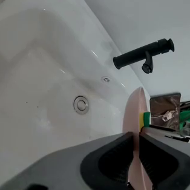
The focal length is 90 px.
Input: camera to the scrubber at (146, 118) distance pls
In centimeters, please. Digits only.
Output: 19.8
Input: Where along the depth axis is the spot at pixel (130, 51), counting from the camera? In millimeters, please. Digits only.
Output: 253
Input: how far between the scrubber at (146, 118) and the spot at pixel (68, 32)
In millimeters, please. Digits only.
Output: 287
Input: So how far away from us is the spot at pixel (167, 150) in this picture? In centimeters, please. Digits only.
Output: 5.1
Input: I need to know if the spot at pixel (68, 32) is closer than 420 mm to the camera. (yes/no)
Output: Yes.
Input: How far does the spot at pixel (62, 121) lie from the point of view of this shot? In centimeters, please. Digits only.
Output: 27.7
